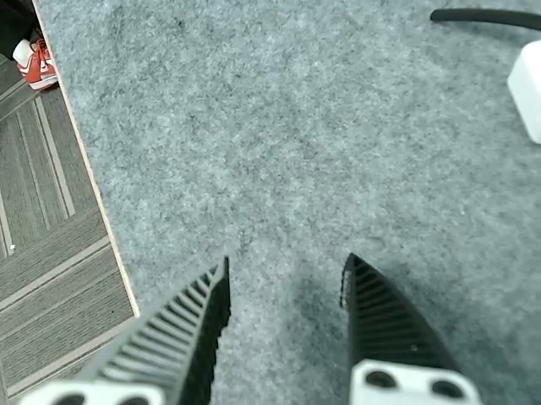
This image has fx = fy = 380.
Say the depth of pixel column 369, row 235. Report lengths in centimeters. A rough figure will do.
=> 14 centimeters
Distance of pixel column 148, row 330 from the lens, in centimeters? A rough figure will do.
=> 9 centimeters
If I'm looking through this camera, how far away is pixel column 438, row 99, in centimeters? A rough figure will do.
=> 15 centimeters
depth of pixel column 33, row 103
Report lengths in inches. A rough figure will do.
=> 54 inches
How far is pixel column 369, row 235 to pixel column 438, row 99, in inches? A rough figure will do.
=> 2 inches
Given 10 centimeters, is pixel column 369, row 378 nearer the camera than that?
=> yep
